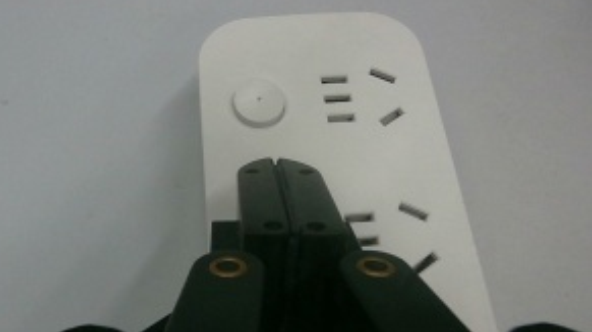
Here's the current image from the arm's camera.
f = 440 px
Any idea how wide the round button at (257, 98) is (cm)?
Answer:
~1.4 centimetres
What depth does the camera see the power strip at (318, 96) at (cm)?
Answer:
~12.8 centimetres
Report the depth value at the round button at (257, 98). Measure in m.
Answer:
~0.125 metres
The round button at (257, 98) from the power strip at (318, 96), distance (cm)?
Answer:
~1.8 centimetres
